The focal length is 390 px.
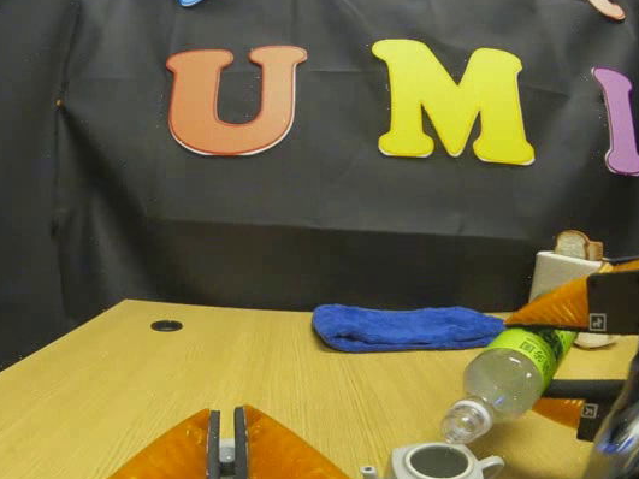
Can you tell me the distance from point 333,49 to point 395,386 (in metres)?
0.751

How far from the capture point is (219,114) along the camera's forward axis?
2.506ft

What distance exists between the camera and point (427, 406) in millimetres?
383

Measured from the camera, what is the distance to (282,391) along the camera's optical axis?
0.403 metres

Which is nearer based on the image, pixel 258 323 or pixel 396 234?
pixel 258 323

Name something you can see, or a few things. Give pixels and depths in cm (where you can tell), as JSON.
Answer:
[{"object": "blue cloth", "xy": [404, 326], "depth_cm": 61.5}, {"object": "teapot", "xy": [438, 469]}]

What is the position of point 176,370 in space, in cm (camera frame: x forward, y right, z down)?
(42.1, -17.0, 18.5)

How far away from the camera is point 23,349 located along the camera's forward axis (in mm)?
617

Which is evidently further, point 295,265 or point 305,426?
point 295,265

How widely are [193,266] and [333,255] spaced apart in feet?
0.968

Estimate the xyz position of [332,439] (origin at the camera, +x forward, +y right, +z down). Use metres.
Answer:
(0.311, 0.023, 0.208)

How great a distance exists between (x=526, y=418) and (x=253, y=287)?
58.0 cm

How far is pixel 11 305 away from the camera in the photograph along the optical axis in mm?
597

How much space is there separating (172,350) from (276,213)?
1.242 feet

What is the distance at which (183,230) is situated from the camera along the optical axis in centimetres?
76.0

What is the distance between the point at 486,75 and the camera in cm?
71.8

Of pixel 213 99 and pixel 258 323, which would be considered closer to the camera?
pixel 258 323

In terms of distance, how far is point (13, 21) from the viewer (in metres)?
0.527
